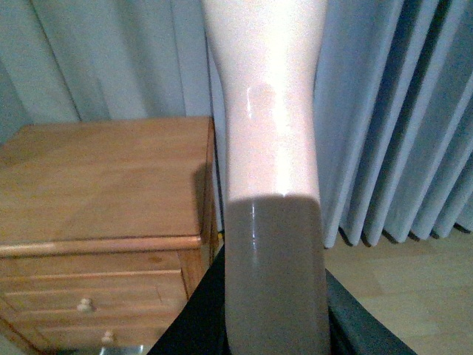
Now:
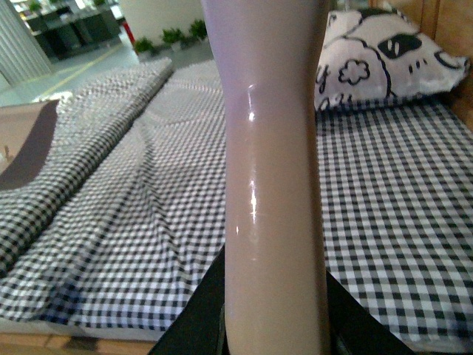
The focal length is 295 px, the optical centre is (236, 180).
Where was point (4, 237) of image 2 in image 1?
out of view
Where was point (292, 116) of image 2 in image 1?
moved
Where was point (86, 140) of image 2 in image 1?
out of view
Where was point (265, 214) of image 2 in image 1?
moved
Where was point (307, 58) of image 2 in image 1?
moved
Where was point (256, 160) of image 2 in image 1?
moved
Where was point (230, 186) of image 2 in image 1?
moved
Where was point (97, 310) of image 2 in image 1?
out of view
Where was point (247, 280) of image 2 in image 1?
moved
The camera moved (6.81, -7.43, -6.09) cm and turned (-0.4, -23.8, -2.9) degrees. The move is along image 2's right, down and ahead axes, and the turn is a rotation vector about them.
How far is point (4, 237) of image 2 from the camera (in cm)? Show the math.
Match in image 1: out of view, so can't triangulate
Depth by eye: about 71.3 cm
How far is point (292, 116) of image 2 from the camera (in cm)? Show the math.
Match in image 1: it moved, so can't triangulate
Depth by eye: about 7.5 cm
